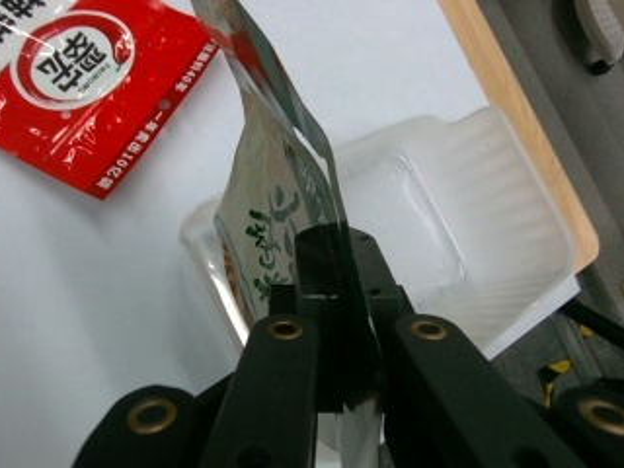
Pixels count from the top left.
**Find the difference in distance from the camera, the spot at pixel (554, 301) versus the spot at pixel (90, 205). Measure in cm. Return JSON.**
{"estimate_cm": 15.0}

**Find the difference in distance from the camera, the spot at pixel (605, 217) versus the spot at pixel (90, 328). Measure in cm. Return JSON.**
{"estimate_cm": 123.5}

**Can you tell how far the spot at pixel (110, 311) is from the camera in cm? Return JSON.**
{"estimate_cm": 24.5}

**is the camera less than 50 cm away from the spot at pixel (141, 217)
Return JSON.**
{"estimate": true}

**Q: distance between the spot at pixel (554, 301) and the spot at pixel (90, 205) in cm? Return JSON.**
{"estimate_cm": 40.1}

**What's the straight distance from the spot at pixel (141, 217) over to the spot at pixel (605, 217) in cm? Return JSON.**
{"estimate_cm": 163.6}

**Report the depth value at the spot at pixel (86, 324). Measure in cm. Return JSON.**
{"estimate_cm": 23.8}

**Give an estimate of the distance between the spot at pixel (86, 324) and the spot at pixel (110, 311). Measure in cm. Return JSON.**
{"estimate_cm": 1.4}

